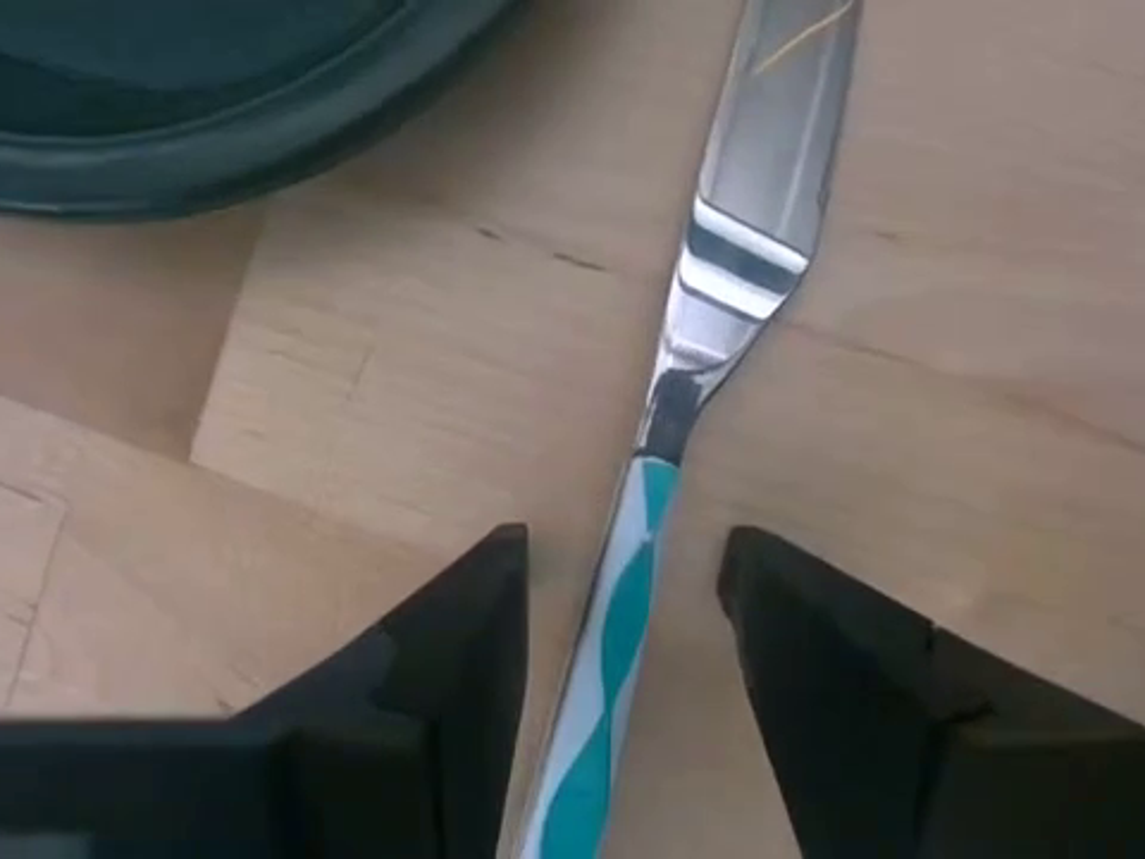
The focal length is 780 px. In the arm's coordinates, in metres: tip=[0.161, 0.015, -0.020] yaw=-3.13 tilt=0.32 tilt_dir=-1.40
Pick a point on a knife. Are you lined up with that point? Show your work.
Knife: at (728, 218)
Going straight down, the gripper lands at: (648, 561)
Error right in the picture: about 0.011 m
Error up in the picture: about 0.047 m
Picture right, in the arm's axes = (cos(yaw), sin(yaw)) = (cos(-3.13), sin(-3.13)) = (-1.000, -0.012)
Picture up, in the arm's axes = (-sin(yaw), cos(yaw)) = (0.012, -1.000)
Move = error right * picture right + error up * picture up = 0.011 * (-1.000, -0.012) + 0.047 * (0.012, -1.000) = (-0.010, -0.047) m
Goal = tip + move = (0.161, 0.015) + (-0.010, -0.047) = (0.151, -0.032) m
Distance to move = sqrt((-0.010)^2 + (-0.047)^2) = 0.048 m
Lined up (within 0.02 m)? 0.048 >= 0.02, so no
